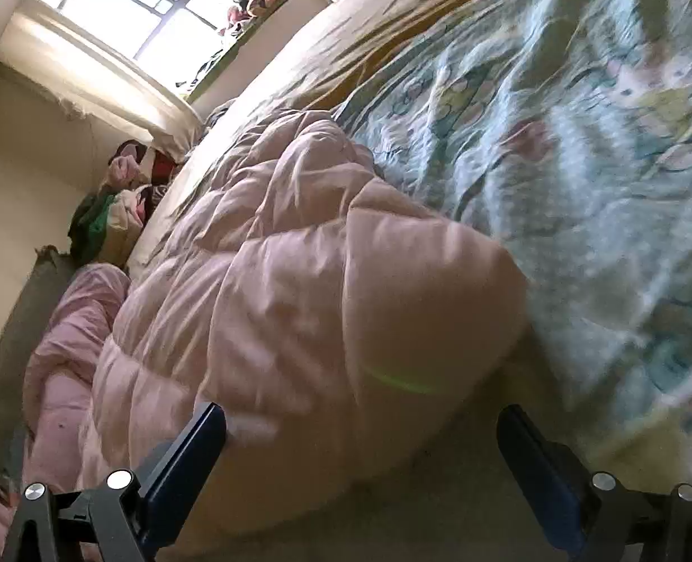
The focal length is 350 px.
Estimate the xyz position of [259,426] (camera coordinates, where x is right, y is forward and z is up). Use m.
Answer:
(-0.029, 0.103, -0.047)

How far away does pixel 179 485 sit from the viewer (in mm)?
72

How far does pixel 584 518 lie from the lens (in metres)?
0.047

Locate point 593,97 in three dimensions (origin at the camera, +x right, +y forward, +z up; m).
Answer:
(0.131, 0.131, 0.104)

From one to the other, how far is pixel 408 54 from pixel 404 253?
29.6 centimetres

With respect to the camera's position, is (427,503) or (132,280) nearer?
(427,503)

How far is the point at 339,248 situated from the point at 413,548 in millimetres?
119

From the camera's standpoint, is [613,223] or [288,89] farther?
[288,89]

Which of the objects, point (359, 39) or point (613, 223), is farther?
point (359, 39)

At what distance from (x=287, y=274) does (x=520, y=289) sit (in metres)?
0.076

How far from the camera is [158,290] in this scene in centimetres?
19.5

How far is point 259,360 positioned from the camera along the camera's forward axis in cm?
11.1

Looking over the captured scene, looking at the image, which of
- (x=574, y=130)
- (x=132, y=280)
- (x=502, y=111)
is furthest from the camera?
(x=132, y=280)

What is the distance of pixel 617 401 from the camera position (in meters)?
0.082

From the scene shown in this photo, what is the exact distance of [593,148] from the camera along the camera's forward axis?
0.122 meters

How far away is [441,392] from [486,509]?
0.171 ft

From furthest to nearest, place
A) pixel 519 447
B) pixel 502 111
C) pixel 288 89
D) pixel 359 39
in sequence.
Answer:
pixel 288 89
pixel 359 39
pixel 502 111
pixel 519 447

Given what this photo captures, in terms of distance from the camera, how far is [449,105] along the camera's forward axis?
0.698ft

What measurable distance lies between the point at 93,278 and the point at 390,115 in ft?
3.850

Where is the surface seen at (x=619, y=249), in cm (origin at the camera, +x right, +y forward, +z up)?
(10.2, 10.0, 1.5)

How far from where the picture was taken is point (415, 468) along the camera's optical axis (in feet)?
0.404

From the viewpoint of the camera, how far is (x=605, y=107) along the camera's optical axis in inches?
4.87

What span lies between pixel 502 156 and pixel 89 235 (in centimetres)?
205.3
